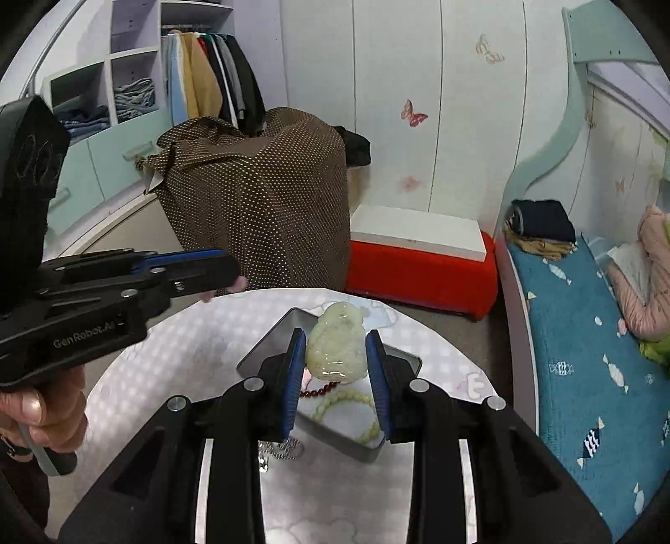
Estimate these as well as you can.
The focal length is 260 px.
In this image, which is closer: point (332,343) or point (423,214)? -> point (332,343)
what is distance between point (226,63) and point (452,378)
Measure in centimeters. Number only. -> 132.1
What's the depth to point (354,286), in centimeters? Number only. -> 123.8
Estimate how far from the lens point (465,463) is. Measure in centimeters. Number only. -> 14.8
